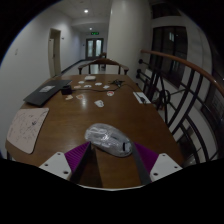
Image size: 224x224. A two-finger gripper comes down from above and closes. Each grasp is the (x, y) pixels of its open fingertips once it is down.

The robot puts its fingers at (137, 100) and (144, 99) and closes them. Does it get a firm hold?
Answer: Yes

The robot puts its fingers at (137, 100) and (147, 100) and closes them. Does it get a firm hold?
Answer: Yes

